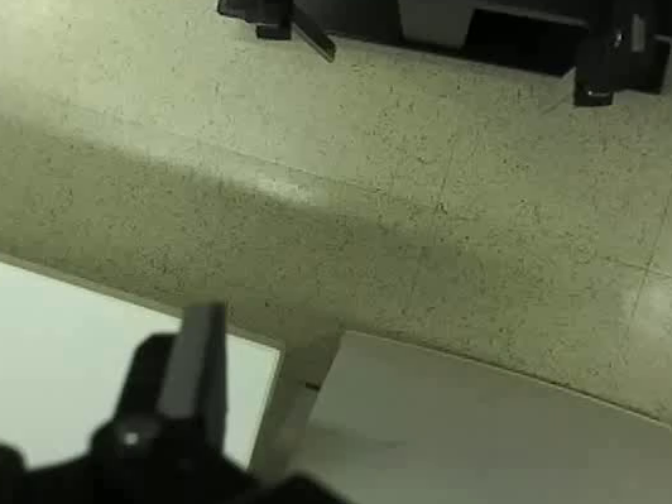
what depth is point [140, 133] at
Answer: About 62.4 inches.
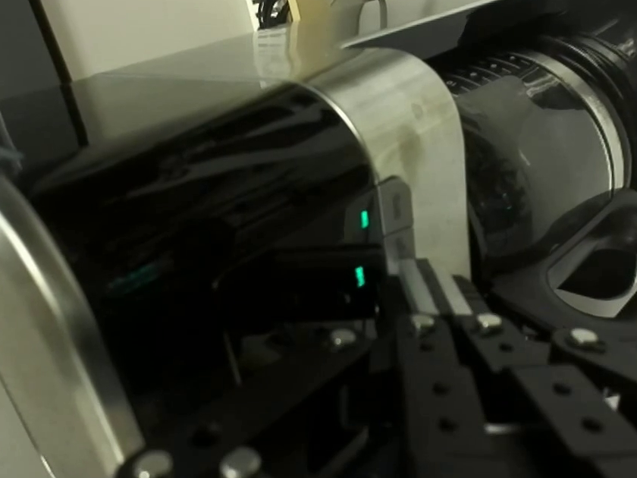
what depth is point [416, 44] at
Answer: About 9.5 inches.
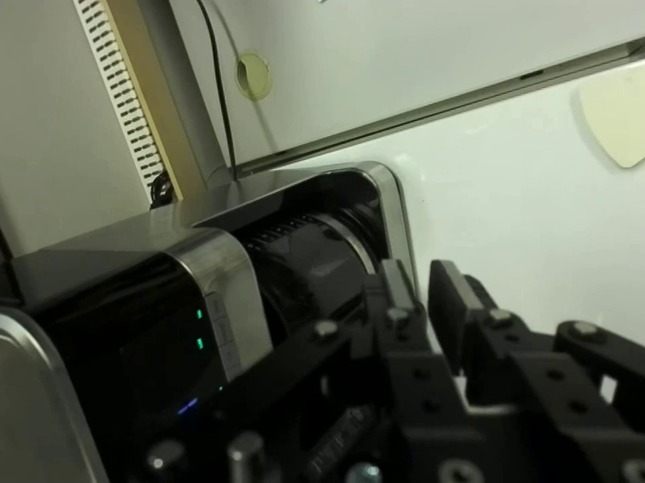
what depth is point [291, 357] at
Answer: About 4.3 inches.
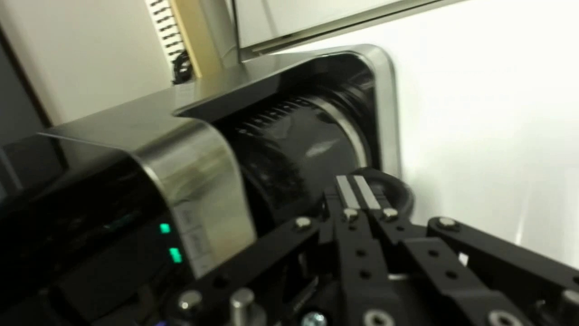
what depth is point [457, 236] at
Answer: About 4.5 inches.
